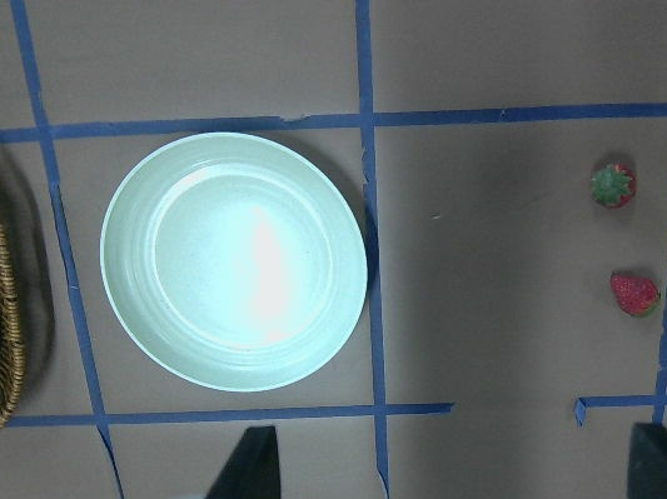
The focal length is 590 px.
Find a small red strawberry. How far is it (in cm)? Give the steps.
Pixel: (638, 297)
Edge pixels: (613, 293), (659, 298)
Span in the image = sqrt((659 - 613)**2 + (298 - 293)**2) = 46 px
Physical span ~ 3.4 cm
Distance = focal length * physical span / span in the image = 590 * 3.4 / 46 = 43.6 cm
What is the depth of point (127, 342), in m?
0.48
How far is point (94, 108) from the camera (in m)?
0.43
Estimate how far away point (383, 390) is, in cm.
49.6
